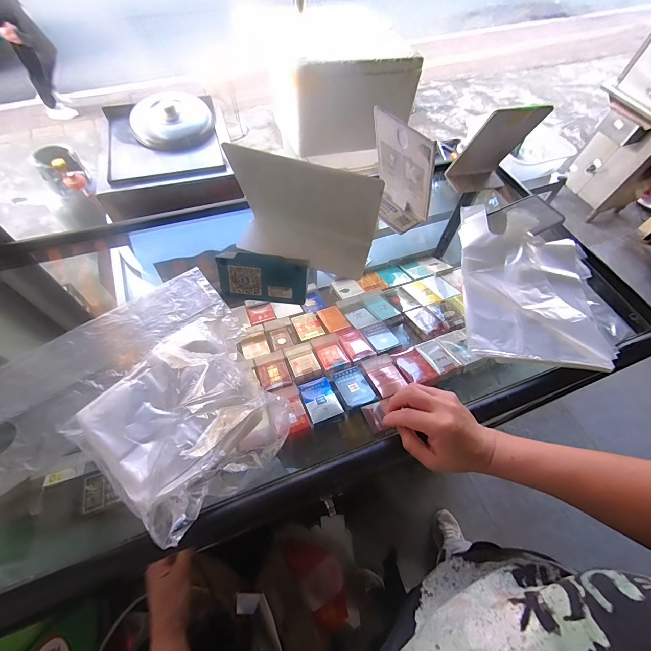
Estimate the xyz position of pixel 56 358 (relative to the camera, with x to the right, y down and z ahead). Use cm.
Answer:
(-34.2, 4.2, 41.0)

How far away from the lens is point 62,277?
2.034 m

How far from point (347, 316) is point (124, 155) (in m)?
0.755

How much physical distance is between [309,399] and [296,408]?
0.100 ft

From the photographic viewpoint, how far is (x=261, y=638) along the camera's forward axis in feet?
2.042

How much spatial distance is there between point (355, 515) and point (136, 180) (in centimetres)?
129.3

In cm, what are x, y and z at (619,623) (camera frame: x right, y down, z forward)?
(17.4, 17.6, 19.0)

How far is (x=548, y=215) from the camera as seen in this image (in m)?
0.604

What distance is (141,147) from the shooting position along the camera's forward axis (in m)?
0.907

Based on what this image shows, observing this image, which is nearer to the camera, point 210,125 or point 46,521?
point 46,521

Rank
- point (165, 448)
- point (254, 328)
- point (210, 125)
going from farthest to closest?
point (210, 125) > point (254, 328) > point (165, 448)

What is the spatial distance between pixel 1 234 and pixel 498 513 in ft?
5.446

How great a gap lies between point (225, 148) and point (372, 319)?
0.446m

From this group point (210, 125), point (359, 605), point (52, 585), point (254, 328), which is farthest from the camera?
point (359, 605)

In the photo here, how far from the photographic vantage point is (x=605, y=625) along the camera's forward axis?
193 mm

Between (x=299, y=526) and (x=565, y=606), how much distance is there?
3.576 feet

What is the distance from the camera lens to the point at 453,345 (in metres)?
0.632

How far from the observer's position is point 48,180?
1.531 m

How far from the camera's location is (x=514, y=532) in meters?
1.213

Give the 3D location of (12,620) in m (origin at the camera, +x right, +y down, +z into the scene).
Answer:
(-0.358, 0.337, 0.367)

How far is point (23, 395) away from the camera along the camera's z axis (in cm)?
38.3

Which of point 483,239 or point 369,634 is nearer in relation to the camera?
point 483,239

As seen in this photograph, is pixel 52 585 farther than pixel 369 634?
No
